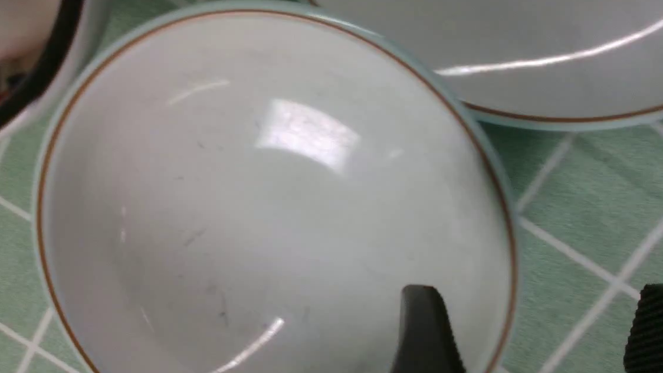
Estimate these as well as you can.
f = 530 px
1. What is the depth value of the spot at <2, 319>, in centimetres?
19.4 centimetres
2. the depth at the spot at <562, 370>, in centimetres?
18.0 centimetres
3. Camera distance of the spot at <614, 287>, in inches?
6.8 inches
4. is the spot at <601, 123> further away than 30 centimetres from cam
no
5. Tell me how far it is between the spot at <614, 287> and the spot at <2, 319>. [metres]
0.213 metres
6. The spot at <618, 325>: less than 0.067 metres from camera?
no
